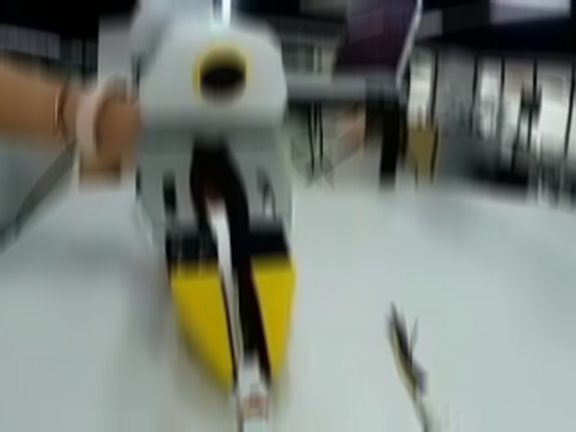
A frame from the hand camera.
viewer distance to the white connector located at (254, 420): 12.4 cm
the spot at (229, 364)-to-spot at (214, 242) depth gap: 2.7 cm
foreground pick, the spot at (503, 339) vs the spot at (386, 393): the spot at (386, 393)
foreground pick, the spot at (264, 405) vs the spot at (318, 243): the spot at (264, 405)
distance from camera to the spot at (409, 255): 32.6 cm
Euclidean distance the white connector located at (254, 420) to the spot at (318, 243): 22.1 cm
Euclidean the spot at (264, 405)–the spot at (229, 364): 2.2 cm
